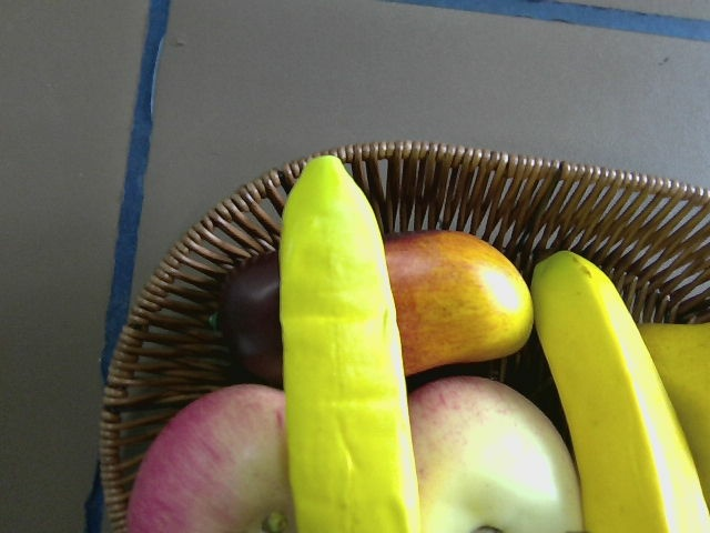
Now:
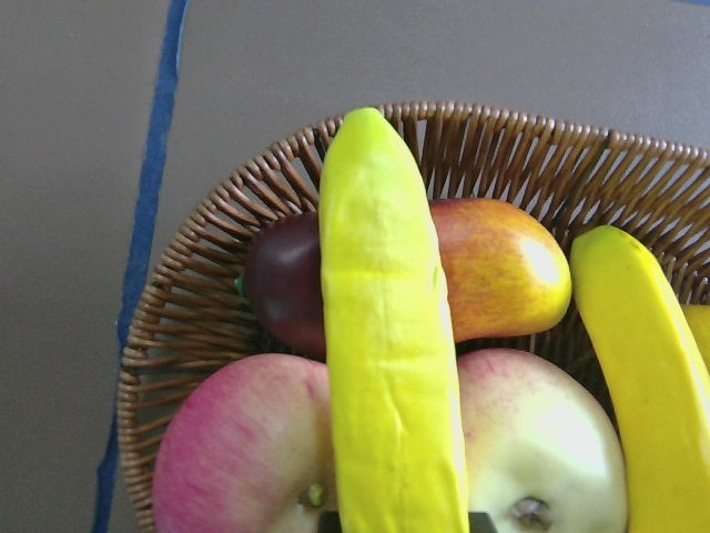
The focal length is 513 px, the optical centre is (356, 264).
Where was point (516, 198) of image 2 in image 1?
[479, 226]
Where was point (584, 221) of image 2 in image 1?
[546, 246]
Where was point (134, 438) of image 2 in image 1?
[116, 473]
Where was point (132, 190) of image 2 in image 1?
[112, 231]
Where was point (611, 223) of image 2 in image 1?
[572, 248]
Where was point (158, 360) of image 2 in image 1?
[137, 397]
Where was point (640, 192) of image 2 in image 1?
[597, 218]
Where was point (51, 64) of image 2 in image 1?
[31, 114]
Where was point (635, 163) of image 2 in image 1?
[588, 192]
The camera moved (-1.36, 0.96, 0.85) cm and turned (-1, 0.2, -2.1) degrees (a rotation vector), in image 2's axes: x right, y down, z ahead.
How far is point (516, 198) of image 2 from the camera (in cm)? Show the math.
In image 1: (479, 226)
Lens distortion: small
With the camera's turn undone = (479, 226) rotated by (1, -0.2, 2.1) degrees = (479, 222)
Parallax in x = 479 - 516 = -37 px
Pixels from centre = 479 - 356 = 123 px
Depth = (focal length × move right - pixels from centre × move ahead) / parallax = (513 × (-1.36) - 123 × 0.85) / (-37) = (-697.68 - 104.55) / (-37) = -802.23 / (-37) = 21.7 cm
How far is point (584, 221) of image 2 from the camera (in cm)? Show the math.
In image 1: (546, 246)
Lens distortion: small
With the camera's turn undone = (546, 246) rotated by (1, -0.2, 2.1) degrees = (545, 244)
Parallax in x = 545 - 584 = -39 px
Pixels from centre = 545 - 356 = 189 px
Depth = (focal length × move right - pixels from centre × move ahead) / parallax = (513 × (-1.36) - 189 × 0.85) / (-39) = (-697.68 - 160.65) / (-39) = -858.33 / (-39) = 22.0 cm
